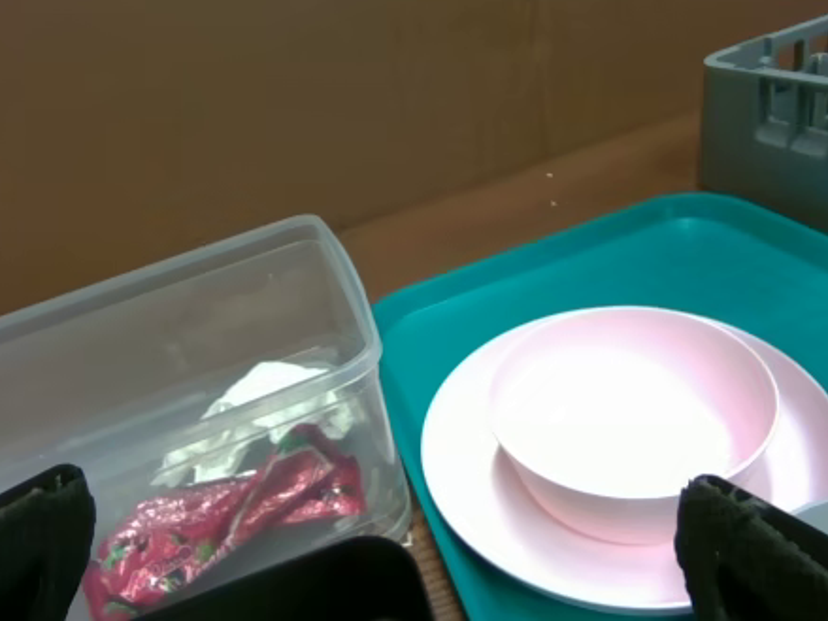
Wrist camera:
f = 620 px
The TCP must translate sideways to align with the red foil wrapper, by 9 centimetres to the left.
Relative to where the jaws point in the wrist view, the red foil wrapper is 16 centimetres down.
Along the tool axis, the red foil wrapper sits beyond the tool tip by 14 centimetres.
